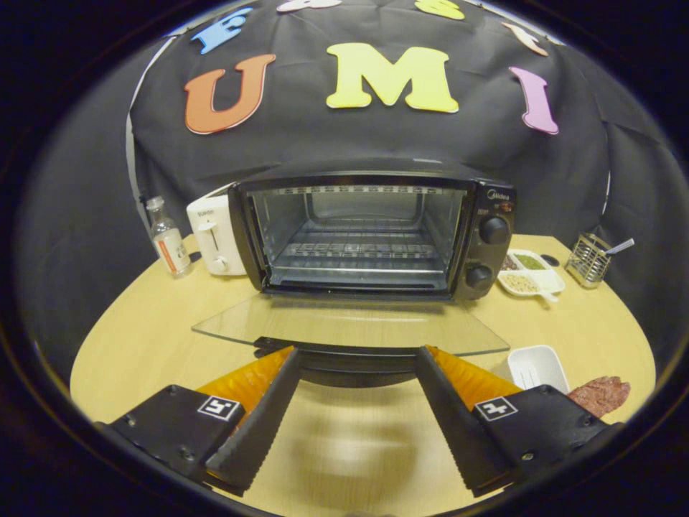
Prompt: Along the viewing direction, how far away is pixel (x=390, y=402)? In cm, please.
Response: The depth is 18 centimeters.

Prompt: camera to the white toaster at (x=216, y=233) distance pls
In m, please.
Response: Depth: 0.35 meters.

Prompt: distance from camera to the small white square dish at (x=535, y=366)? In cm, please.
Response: Roughly 16 centimeters.

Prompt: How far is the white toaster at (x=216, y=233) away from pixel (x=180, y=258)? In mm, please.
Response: approx 152 millimeters

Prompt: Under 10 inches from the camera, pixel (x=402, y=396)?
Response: Yes.

